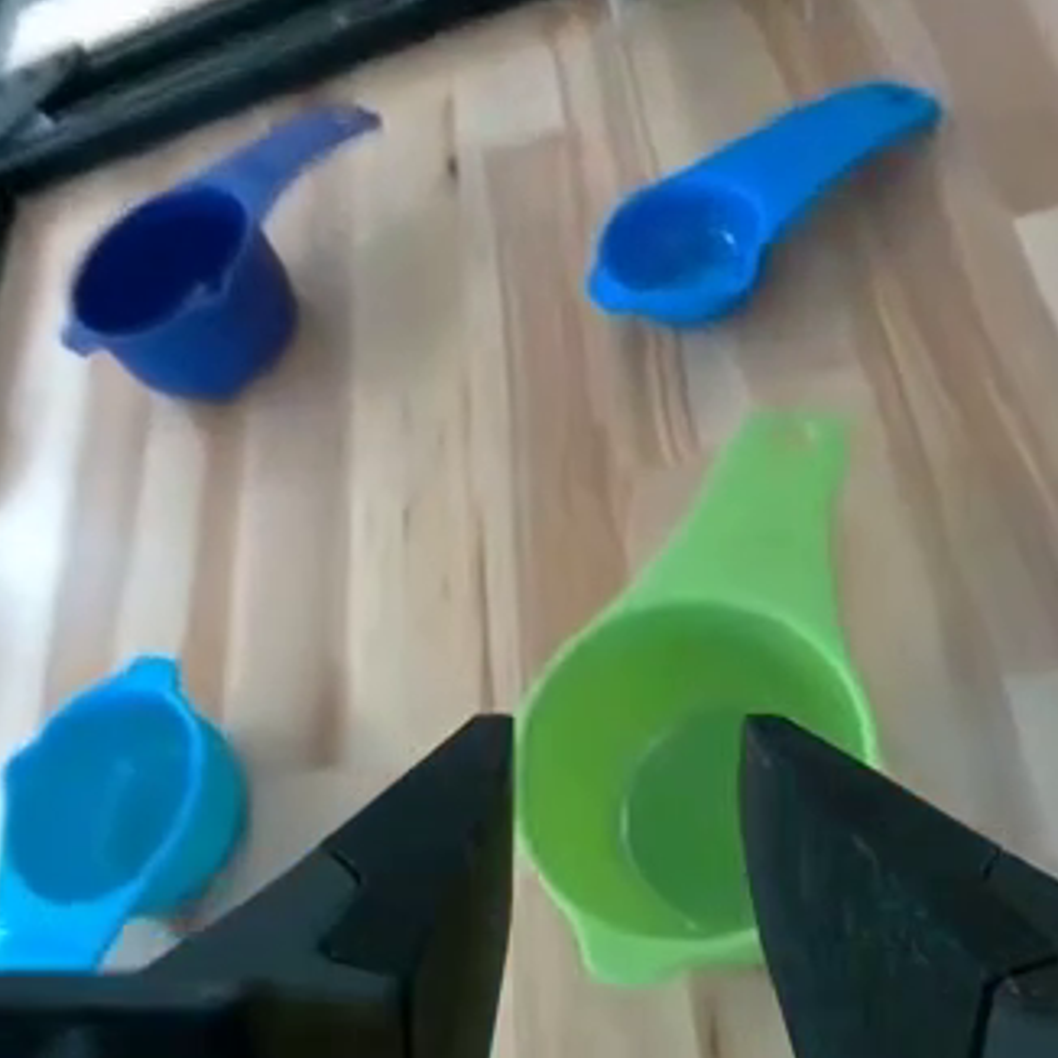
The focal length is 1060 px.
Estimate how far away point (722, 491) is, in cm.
25.8
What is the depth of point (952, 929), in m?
0.064
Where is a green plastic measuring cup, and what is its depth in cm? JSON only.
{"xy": [715, 644], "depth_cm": 24.8}
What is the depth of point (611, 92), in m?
0.412
